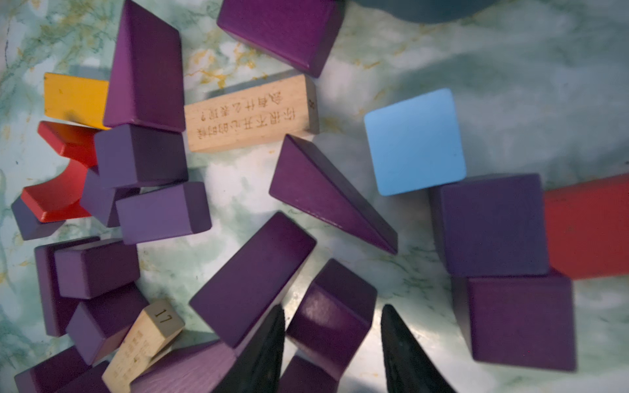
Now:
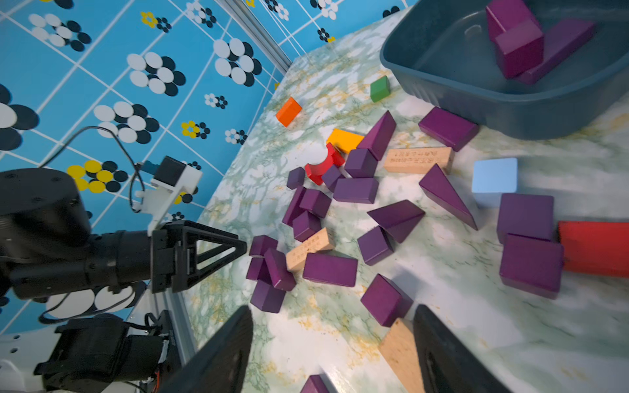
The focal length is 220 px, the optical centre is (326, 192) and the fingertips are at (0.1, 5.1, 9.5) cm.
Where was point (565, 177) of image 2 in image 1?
[508, 92]
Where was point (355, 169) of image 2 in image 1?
[129, 183]
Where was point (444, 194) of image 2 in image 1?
[330, 212]
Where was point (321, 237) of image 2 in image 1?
[146, 330]
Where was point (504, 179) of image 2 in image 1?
[438, 154]
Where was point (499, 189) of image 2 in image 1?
[433, 180]
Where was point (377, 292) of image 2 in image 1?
out of view
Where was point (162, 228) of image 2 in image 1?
out of view
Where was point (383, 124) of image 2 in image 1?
[144, 44]
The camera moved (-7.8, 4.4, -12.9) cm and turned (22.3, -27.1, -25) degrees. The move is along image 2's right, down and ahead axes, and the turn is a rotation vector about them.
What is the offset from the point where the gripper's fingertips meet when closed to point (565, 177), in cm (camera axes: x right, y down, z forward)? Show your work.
In image 1: (508, 92)
Lens distortion: small
With the camera's turn undone = (508, 92) rotated by (-22.3, 27.1, 25) degrees = (853, 332)
Parallax in x = 853 - 565 = 288 px
Pixels from centre = 853 - 326 = 527 px
Depth = (focal length × move right - pixels from centre × move ahead) / parallax = (220 × (-7.8) - 527 × (-12.9)) / 288 = (-1716 - (-6798.3)) / 288 = 5082.3 / 288 = 17.6 cm
Right of the camera = (x - centre x) × depth / focal length = (565 - 326) × 17.6 / 220 = 19.1 cm
Down from the camera = (y - centre y) × depth / focal length = (177 - 192) × 17.6 / 220 = -1.2 cm
From the fingertips = (right, down, depth) - fingertips = (19.1, -1.2, 17.6) - (0.1, 5.1, 9.5) = (19.0, -6.3, 8.1) cm
Is that point where the fingertips would close? no
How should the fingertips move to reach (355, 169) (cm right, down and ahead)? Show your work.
In image 1: (129, 183)
Lens distortion: small
With the camera's turn undone = (129, 183) rotated by (-22.3, 27.1, 25) degrees = (266, 216)
Parallax in x = 266 - 355 = -89 px
Pixels from centre = 266 - 326 = -60 px
Depth = (focal length × move right - pixels from centre × move ahead) / parallax = (220 × (-7.8) - (-60) × (-12.9)) / (-89) = (-1716 - 774) / (-89) = -2490 / (-89) = 28.0 cm
Right of the camera ≈ 3.7 cm
Down from the camera ≈ -2.7 cm
From the fingertips = (right, down, depth) - fingertips = (3.7, -2.7, 28.0) - (0.1, 5.1, 9.5) = (3.6, -7.8, 18.5) cm
Is that point where the fingertips would close? no
